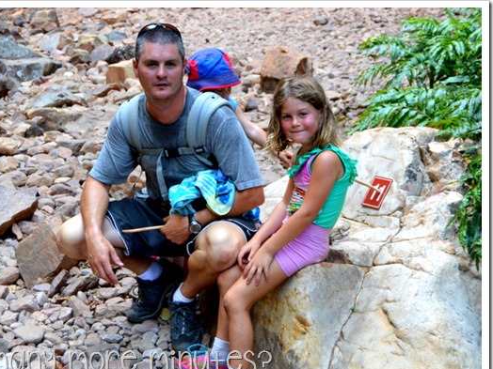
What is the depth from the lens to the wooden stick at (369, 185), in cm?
362.1
